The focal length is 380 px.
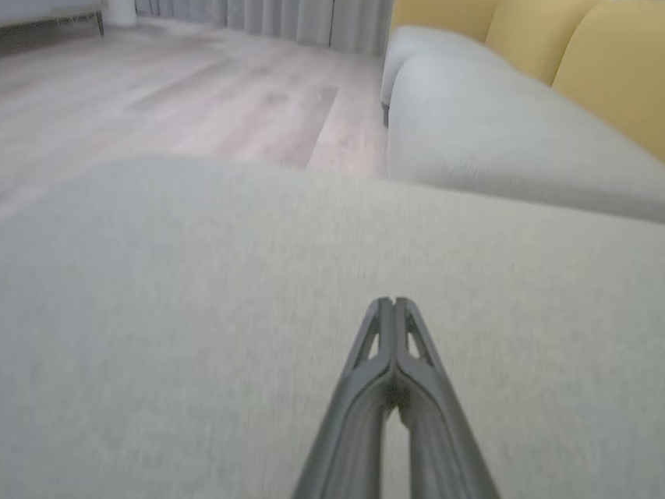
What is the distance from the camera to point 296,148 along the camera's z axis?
1448 millimetres

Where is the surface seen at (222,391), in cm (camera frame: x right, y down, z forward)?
(-5.2, 6.8, 18.6)

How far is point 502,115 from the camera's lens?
0.76 meters

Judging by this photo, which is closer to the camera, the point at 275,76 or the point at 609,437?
the point at 609,437

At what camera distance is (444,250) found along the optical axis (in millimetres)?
294

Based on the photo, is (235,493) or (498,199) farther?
(498,199)

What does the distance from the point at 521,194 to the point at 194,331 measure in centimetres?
55.1

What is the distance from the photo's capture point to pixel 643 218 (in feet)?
1.91

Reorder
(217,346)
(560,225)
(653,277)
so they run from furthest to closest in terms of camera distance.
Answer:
(560,225) > (653,277) > (217,346)

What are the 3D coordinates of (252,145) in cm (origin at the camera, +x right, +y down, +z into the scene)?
(-27.3, -36.5, 143.1)

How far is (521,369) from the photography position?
0.20 m

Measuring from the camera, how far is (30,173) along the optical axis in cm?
111.3

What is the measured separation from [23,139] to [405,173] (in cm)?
120.2

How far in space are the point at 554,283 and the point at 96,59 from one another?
98.16 inches

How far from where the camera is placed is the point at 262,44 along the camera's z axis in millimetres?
3102

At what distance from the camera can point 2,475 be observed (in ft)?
0.51

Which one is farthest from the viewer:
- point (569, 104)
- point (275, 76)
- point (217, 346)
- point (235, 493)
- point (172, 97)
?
point (275, 76)

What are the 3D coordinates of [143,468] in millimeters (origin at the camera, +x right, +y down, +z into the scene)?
(-77, 89, 159)

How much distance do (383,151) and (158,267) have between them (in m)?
1.37

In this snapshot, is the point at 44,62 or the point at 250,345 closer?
the point at 250,345

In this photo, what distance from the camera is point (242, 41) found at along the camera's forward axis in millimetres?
3072

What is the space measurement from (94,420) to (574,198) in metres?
0.67

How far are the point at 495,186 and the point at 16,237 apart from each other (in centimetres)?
57.5
